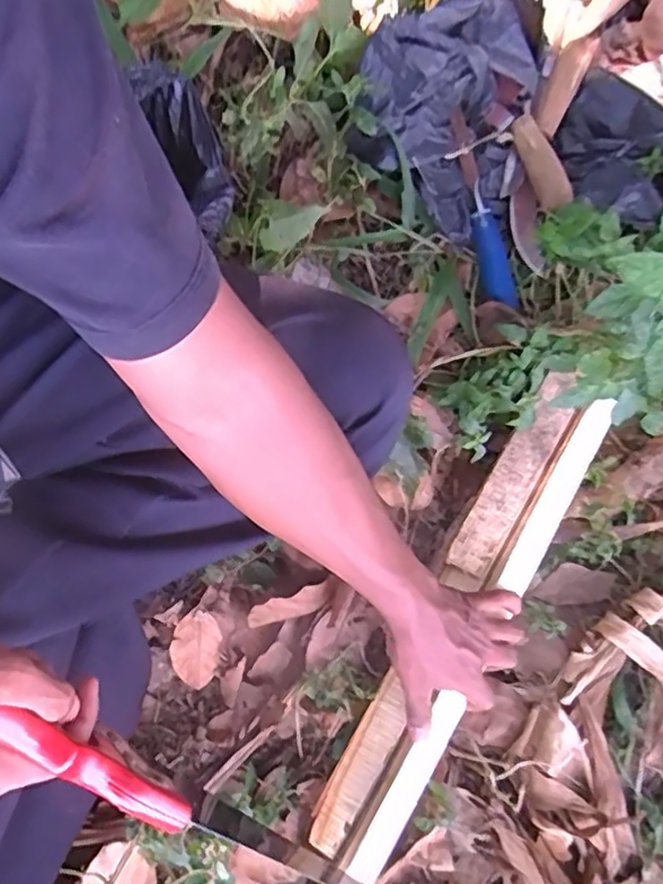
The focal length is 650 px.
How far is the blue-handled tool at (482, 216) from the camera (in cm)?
57.8
